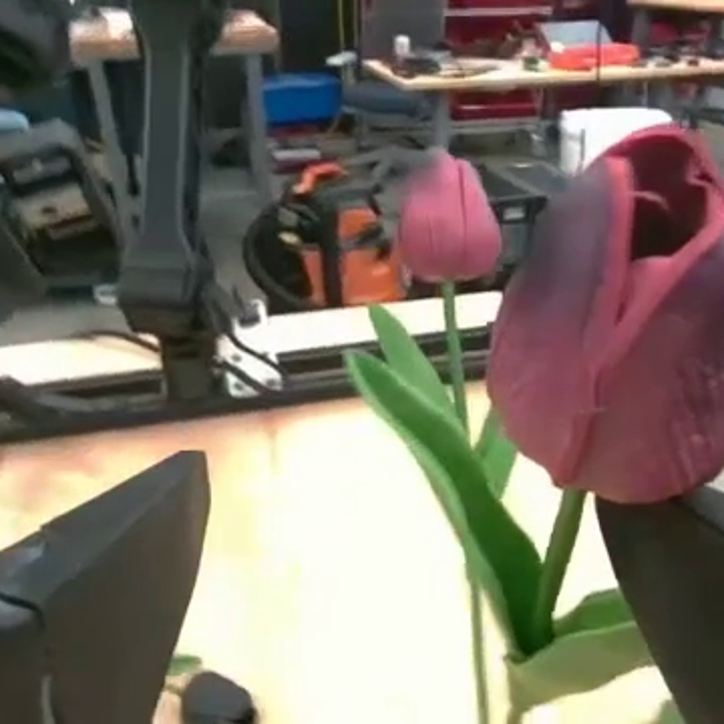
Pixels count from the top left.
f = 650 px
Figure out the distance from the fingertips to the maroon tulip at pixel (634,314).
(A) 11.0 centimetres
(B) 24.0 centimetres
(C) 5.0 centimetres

C

